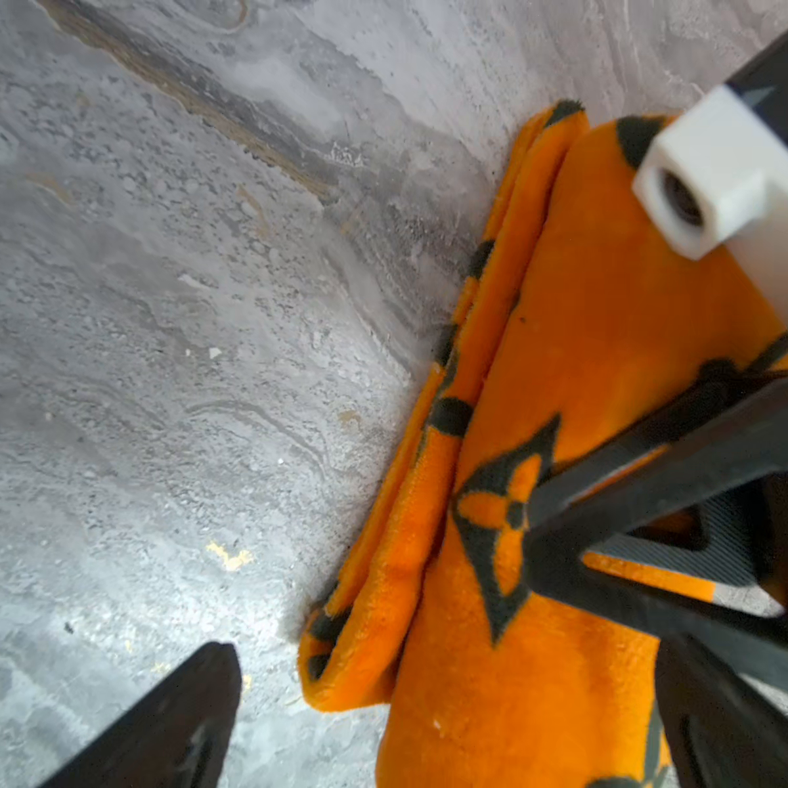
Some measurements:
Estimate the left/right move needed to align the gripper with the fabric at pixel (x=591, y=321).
right by 0.044 m
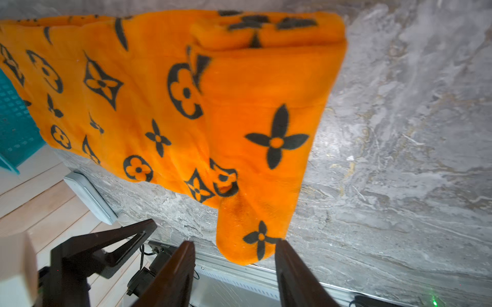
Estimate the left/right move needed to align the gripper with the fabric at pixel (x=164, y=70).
left by 0.074 m
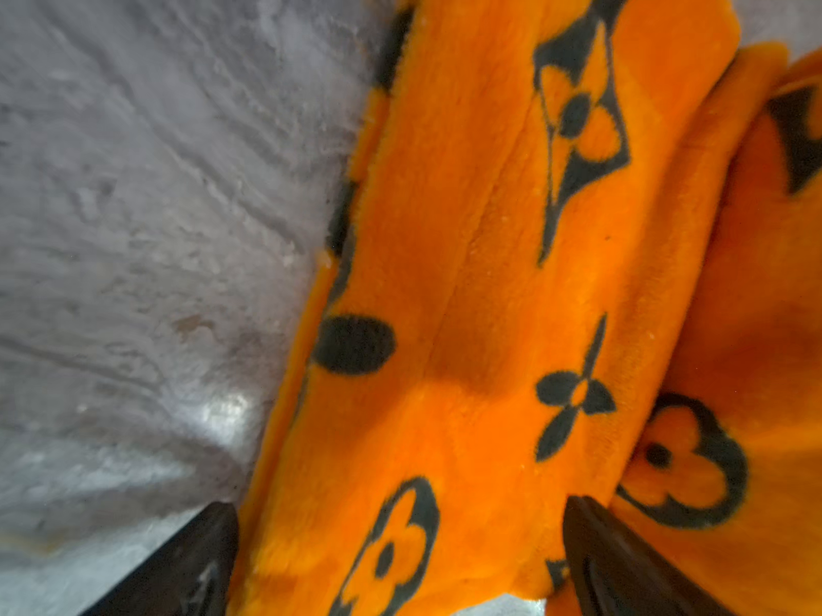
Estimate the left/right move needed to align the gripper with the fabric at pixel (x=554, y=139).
right by 0.044 m
